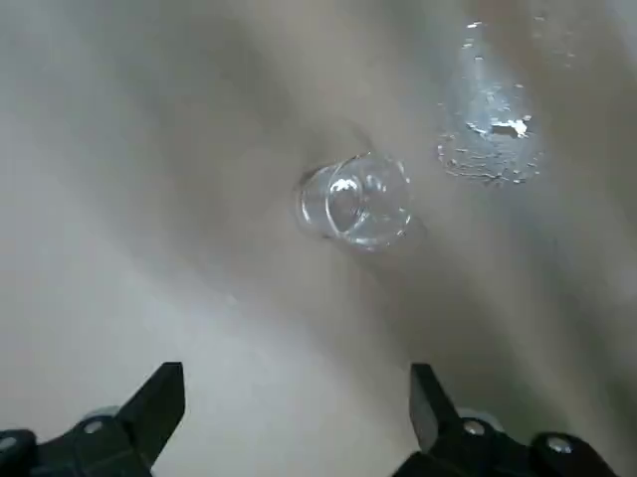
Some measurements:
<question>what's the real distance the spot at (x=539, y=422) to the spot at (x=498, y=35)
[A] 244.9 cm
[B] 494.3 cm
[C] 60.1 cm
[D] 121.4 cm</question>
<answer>C</answer>
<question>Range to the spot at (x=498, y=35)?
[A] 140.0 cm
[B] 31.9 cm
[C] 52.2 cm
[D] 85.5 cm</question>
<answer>C</answer>
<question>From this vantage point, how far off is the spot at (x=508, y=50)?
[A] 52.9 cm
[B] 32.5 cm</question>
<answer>A</answer>
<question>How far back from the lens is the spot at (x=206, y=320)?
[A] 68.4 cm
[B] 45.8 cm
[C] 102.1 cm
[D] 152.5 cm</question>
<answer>B</answer>
